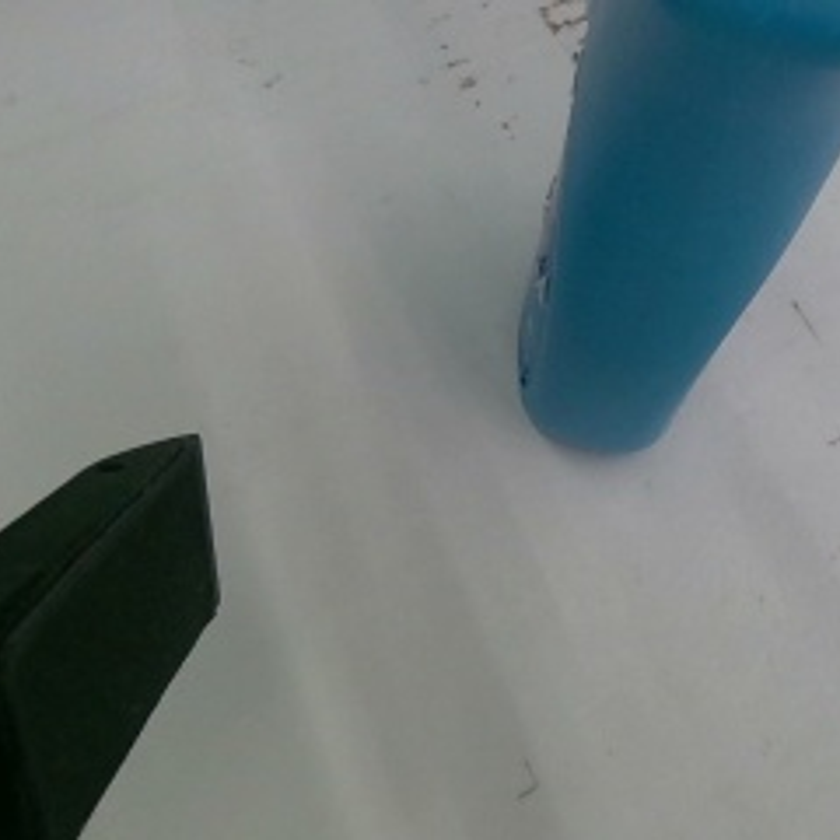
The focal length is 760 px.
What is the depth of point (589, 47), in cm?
12.1
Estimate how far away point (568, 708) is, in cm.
18.9
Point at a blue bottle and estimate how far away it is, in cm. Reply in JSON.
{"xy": [722, 82], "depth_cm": 9.9}
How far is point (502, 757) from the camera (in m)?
0.184
